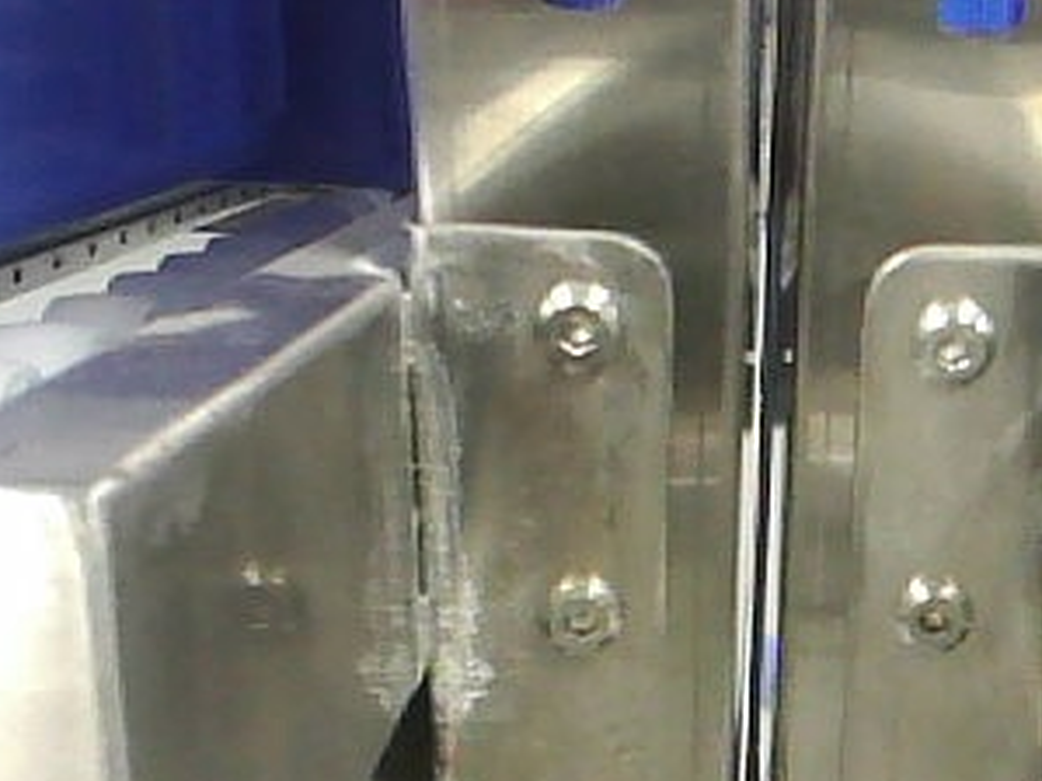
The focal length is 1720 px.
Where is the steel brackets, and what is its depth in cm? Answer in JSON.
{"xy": [569, 552], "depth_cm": 27.4}
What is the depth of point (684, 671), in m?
0.28
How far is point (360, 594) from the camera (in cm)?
24.0
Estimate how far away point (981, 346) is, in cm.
26.0
